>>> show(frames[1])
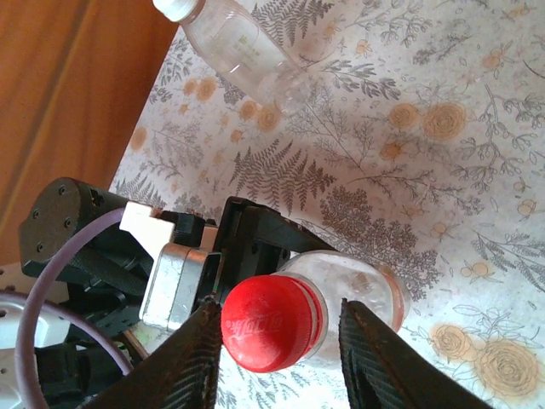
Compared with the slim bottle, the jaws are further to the right in the image.
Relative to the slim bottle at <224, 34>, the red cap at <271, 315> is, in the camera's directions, 45 mm to the right, 192 mm down and 199 mm back.
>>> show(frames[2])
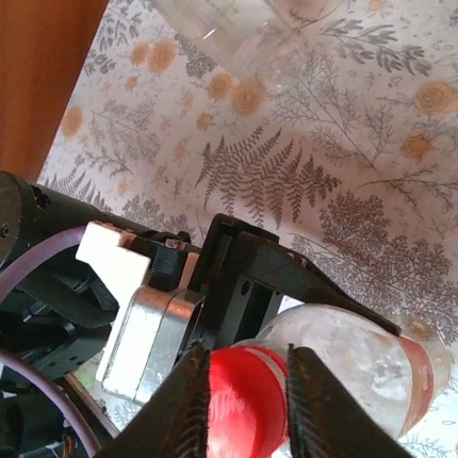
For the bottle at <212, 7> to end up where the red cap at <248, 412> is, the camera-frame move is 21 mm to the right, 200 mm down and 187 mm back.
